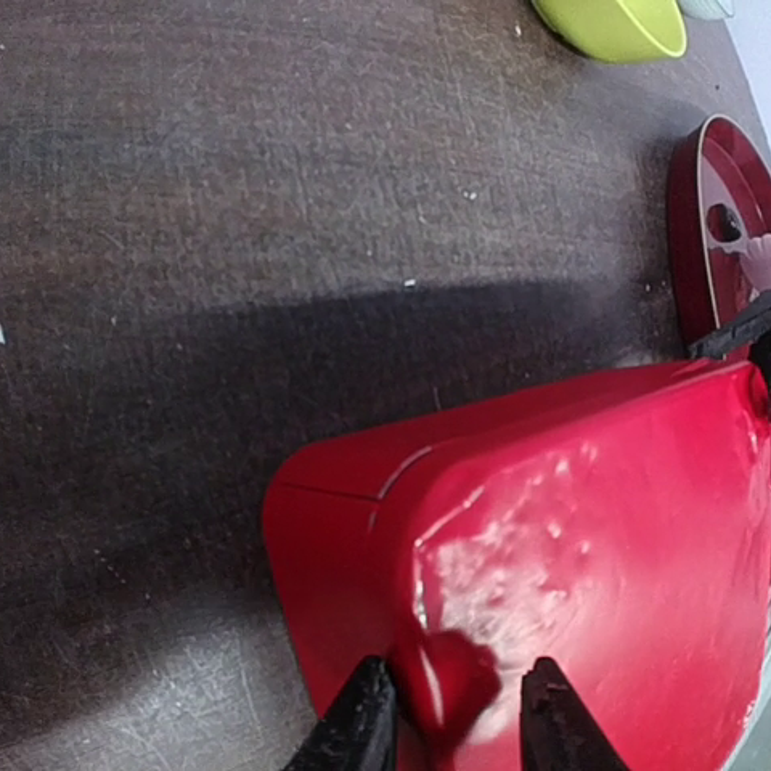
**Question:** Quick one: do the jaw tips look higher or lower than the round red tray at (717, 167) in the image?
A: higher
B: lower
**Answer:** B

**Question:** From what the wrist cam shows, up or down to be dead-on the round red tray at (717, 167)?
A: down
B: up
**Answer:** B

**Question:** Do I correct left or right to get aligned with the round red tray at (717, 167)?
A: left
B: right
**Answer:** B

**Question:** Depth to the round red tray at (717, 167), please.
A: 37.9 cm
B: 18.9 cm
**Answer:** A

